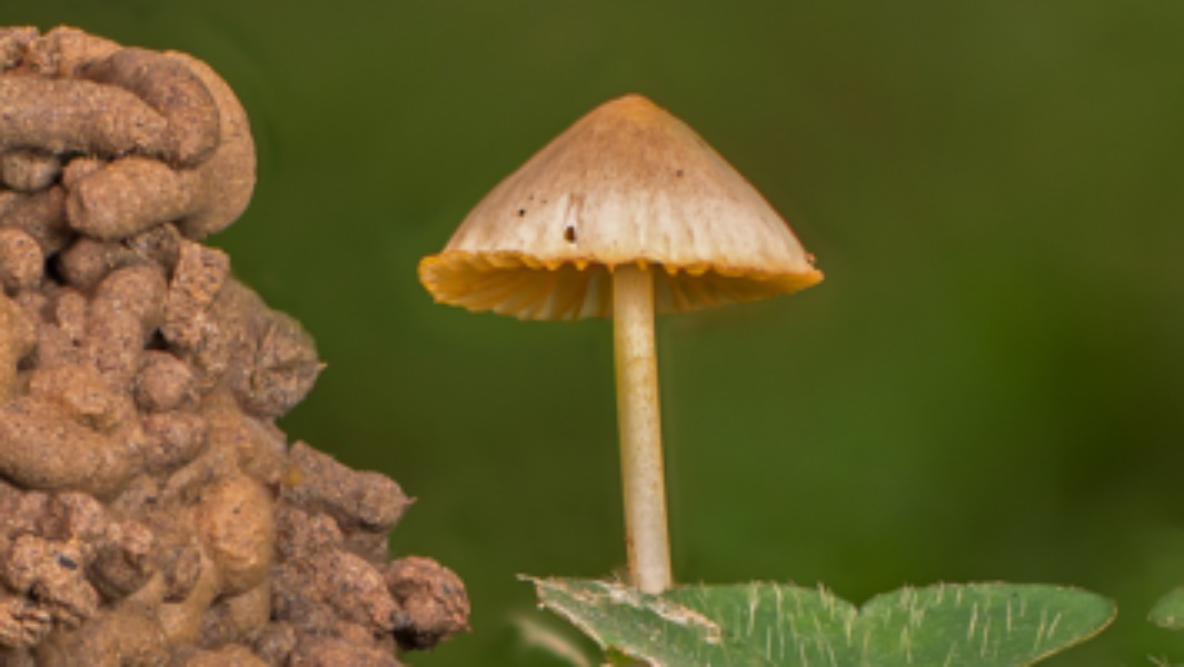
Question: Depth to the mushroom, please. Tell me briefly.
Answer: 5 inches from the camera.

